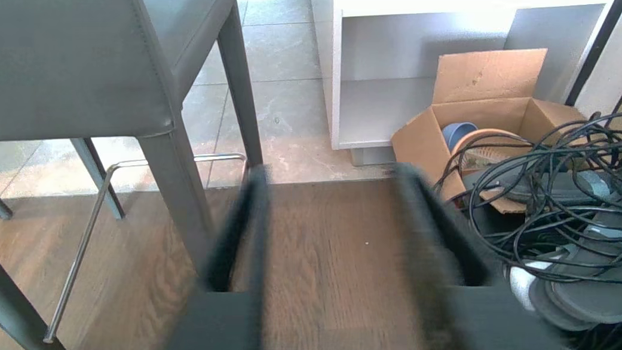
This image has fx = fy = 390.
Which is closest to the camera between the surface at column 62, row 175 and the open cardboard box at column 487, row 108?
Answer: the open cardboard box at column 487, row 108
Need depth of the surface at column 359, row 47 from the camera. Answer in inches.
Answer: 48.0 in
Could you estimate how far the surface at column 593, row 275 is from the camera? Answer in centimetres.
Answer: 49.4 cm
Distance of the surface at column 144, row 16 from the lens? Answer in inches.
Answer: 12.5 in
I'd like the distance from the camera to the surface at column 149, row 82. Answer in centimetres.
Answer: 34.6 cm
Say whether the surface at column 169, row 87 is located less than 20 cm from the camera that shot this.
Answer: nope
